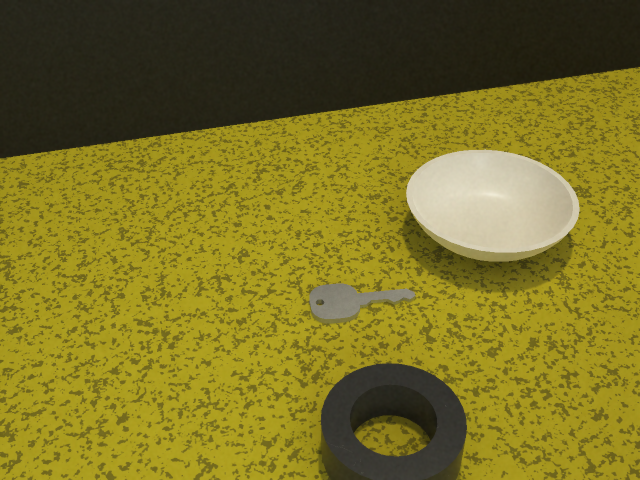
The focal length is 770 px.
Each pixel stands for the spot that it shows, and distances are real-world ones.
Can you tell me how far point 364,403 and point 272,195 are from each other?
157mm

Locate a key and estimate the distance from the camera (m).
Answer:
(349, 301), 0.353 m

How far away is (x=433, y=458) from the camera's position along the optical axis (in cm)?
27.0

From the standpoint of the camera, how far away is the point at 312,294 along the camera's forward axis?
35.7cm

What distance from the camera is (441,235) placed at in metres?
0.358

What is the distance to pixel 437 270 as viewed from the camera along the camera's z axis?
373 mm

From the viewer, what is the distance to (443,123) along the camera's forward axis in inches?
18.68

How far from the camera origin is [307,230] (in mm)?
397

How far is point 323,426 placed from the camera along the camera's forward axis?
28.1cm

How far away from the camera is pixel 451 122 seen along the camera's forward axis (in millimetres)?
475

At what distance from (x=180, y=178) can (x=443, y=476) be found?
0.236m

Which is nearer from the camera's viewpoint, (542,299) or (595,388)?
(595,388)

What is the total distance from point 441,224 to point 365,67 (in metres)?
0.132

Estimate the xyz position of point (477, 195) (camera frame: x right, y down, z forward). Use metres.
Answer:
(0.084, -0.024, 0.410)

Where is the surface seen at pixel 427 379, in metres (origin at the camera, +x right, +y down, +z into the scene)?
(0.041, 0.054, 0.297)

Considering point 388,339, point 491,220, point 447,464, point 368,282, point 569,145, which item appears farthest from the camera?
point 569,145

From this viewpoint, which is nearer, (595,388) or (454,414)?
(454,414)
